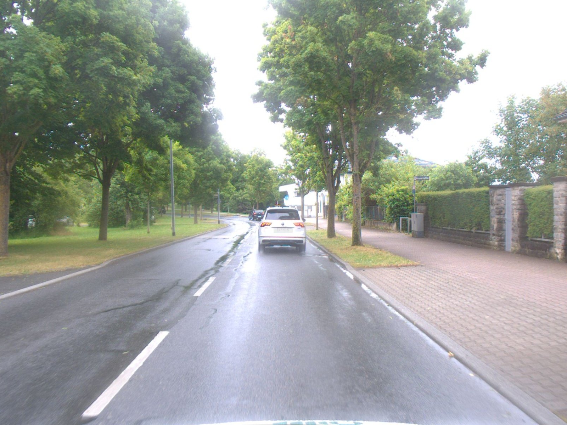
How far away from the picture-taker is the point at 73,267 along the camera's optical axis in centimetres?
1487

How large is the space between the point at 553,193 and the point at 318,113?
12.6 meters

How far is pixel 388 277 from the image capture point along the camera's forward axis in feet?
41.6

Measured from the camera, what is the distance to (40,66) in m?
13.7

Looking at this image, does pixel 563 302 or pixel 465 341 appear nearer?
pixel 465 341

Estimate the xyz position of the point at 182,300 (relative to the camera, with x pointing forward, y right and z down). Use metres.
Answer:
(9.76, -1.72, 1.43)

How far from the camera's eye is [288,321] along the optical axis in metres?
7.88

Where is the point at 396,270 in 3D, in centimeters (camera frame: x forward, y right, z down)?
(1369, 271, 133)

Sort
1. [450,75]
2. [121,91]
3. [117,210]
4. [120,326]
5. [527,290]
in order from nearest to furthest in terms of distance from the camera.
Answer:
1. [120,326]
2. [527,290]
3. [121,91]
4. [450,75]
5. [117,210]

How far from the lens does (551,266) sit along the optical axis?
13.3 meters

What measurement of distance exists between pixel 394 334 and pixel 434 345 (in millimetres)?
702

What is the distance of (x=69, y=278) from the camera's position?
1261cm

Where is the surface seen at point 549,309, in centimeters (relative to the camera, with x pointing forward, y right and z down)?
(807, 376, 131)

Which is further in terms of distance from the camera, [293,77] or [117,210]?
[117,210]

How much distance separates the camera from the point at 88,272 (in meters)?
14.1

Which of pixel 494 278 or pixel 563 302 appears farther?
pixel 494 278

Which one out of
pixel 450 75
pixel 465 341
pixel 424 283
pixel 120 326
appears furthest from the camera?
pixel 450 75

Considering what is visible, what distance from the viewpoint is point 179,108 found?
25.9m

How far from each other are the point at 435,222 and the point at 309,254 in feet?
31.0

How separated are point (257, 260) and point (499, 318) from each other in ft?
33.3

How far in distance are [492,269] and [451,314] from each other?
214 inches

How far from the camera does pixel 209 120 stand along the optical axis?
26.7 meters

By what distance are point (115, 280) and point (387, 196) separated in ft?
82.3
